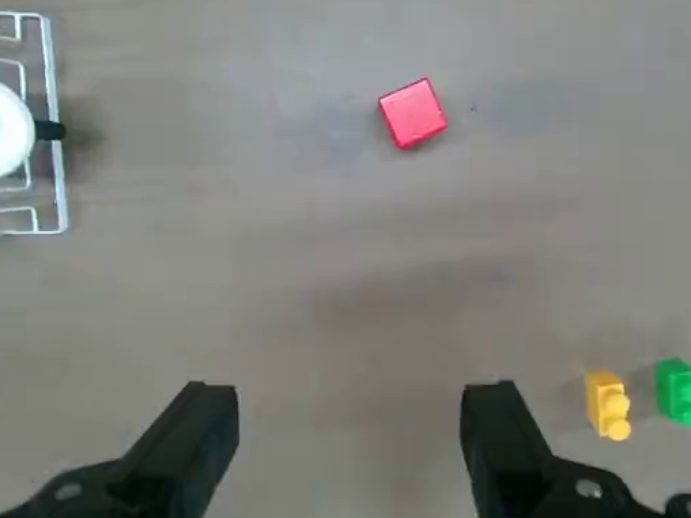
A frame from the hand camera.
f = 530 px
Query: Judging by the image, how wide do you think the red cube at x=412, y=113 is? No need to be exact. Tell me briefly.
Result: From the image, the width of the red cube at x=412, y=113 is estimated at 5 cm.
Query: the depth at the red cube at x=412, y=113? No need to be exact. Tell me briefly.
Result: Along the camera's viewing axis, the red cube at x=412, y=113 is 46 cm out.
